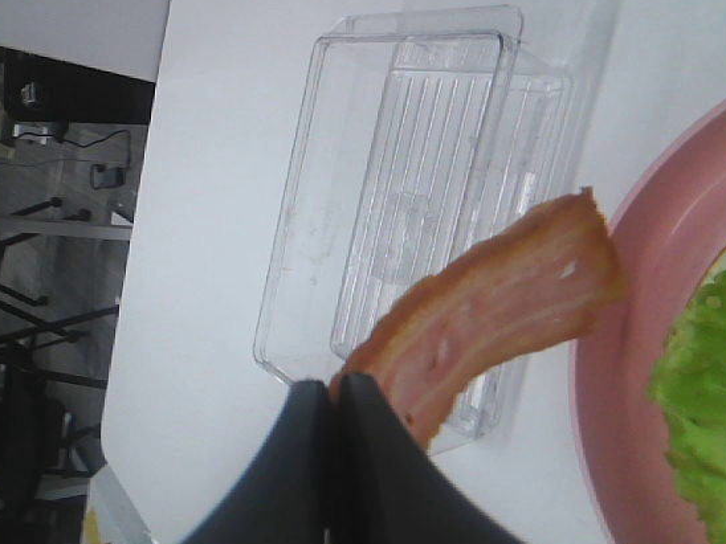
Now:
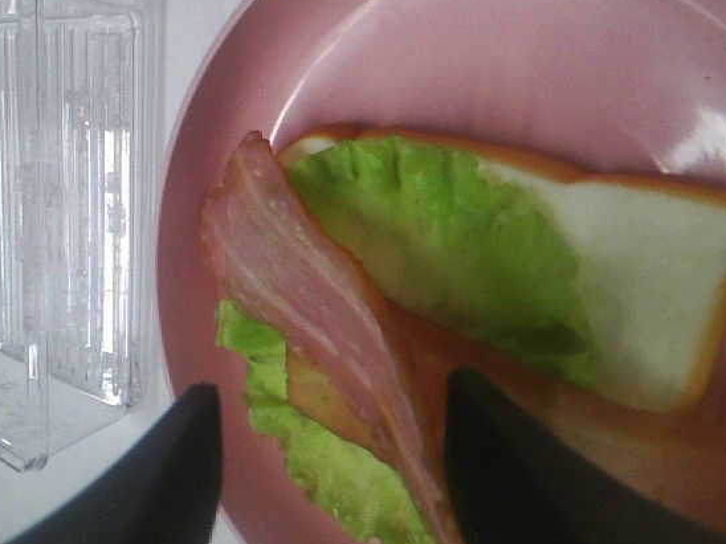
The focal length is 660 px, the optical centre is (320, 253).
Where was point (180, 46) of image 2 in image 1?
[617, 109]
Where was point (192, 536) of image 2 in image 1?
on the gripper
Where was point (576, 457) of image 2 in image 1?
on the gripper
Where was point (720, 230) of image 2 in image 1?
out of view
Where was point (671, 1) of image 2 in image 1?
out of view
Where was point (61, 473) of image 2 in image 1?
hidden
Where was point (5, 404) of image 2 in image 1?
hidden
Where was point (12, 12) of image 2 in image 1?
[422, 61]
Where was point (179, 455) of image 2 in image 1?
on the gripper
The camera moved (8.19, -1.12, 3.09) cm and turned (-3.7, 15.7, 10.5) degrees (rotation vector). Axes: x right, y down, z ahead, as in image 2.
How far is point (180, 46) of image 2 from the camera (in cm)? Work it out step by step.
Same point in image 1: (617, 109)
Lens distortion: small
Without the rotation = (617, 109) rotated by (3.7, -15.7, -10.5) degrees = (391, 43)
Parallax in x = 391 - 180 = 211 px
Pixels from centre = 391 - 320 = 71 px
Depth = (focal length × move right - pixels from centre × move ahead) / parallax = (660 × 8.19 - 71 × 3.09) / 211 = (5405.4 - 219.39) / 211 = 5186.01 / 211 = 24.6 cm
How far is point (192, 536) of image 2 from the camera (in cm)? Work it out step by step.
Same point in image 1: it moves with the camera, so can't triangulate
Depth by eye ≈ 10.2 cm
